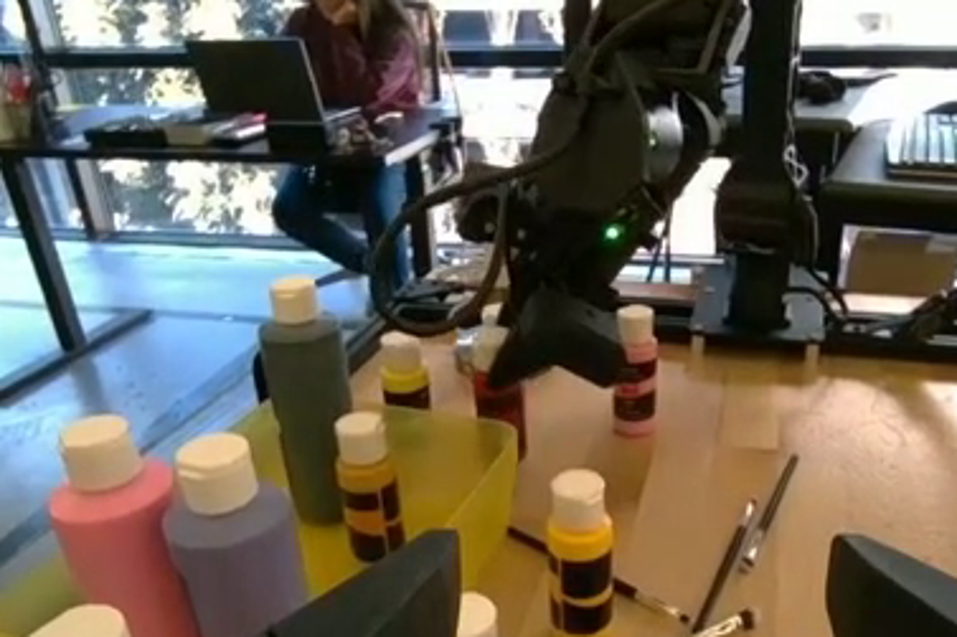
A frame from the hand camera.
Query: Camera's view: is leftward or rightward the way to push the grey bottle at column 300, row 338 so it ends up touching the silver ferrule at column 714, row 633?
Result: rightward
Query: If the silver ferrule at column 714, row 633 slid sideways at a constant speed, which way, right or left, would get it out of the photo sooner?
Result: right
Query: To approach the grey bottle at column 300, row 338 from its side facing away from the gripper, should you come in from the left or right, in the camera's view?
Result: left
